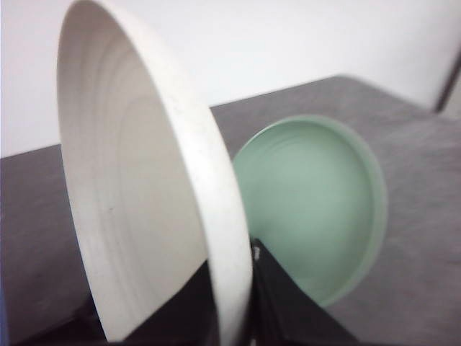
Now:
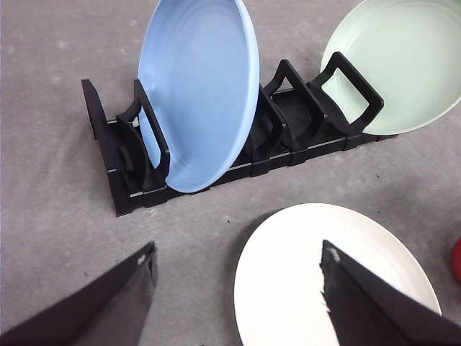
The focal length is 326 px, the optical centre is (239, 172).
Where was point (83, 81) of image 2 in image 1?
out of view
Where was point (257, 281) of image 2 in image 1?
out of view
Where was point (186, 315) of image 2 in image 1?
out of view
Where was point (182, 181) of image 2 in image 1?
out of view
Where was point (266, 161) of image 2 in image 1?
out of view
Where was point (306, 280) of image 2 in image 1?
out of view
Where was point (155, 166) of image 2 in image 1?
out of view
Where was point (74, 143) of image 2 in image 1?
out of view
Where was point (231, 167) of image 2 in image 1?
out of view
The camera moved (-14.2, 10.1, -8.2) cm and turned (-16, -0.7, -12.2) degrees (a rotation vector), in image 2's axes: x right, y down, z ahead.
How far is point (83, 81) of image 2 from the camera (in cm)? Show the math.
Same point in image 1: out of view, so can't triangulate
Depth by eye ≈ 33.6 cm
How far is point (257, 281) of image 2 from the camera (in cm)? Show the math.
Same point in image 1: out of view, so can't triangulate
Depth by eye ≈ 32.1 cm
